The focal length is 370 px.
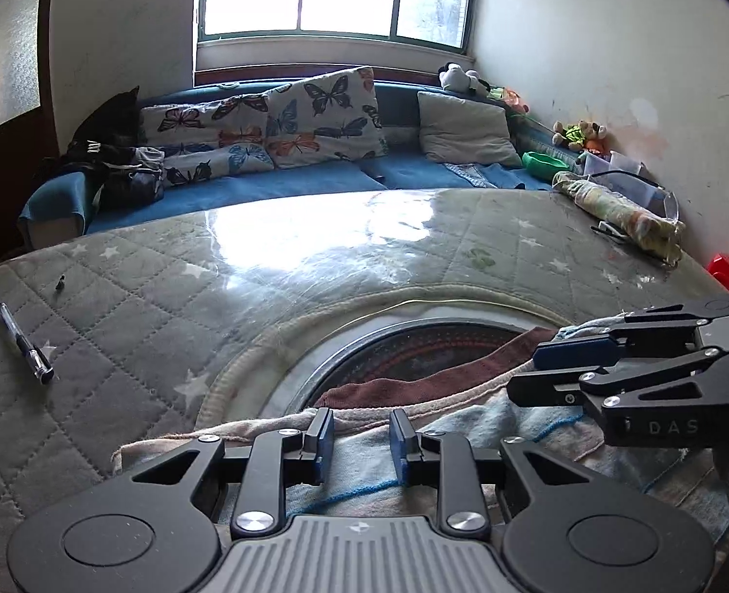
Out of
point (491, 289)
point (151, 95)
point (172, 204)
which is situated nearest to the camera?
point (491, 289)

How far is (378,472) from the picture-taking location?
0.128 meters

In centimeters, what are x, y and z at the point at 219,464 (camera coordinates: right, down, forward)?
(-3.9, 4.4, 8.4)

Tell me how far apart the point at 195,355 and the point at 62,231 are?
44.01 inches

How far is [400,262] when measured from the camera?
0.993 feet

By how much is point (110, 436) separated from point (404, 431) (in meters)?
0.156

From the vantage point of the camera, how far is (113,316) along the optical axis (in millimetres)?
220

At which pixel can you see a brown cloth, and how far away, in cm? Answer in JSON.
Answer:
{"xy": [422, 384], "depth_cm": 19.7}

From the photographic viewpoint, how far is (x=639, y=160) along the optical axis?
146.6cm

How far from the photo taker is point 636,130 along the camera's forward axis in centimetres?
143.4

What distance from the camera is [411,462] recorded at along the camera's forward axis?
96mm

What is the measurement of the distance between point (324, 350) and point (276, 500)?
0.509ft

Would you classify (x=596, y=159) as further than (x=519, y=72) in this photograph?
No

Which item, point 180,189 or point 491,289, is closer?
point 491,289

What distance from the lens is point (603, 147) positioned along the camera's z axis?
164.4cm

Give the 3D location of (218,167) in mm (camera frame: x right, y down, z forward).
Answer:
(-599, -543, 1349)

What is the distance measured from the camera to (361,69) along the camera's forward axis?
5.164ft

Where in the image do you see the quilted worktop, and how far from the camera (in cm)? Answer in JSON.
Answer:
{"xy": [173, 289], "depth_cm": 25.1}

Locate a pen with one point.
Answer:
(25, 343)

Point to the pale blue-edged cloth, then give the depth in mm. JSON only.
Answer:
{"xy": [515, 426], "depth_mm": 164}

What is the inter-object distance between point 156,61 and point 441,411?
78.24 inches
